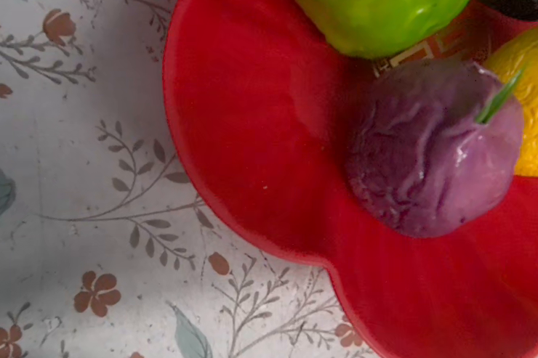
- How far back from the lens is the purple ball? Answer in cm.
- The purple ball appears at a camera distance of 15.4 cm.
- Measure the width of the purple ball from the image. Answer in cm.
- The purple ball has a width of 5.2 cm.
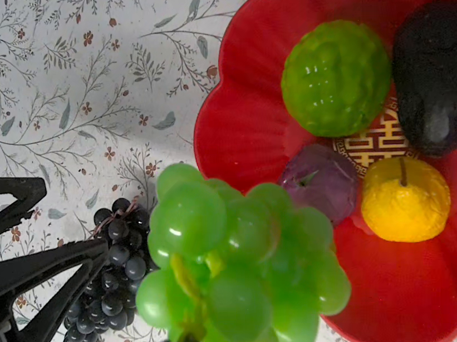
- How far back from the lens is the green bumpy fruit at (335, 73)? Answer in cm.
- The green bumpy fruit at (335, 73) appears at a camera distance of 23.2 cm.
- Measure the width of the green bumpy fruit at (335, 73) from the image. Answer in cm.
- The green bumpy fruit at (335, 73) has a width of 6.6 cm.
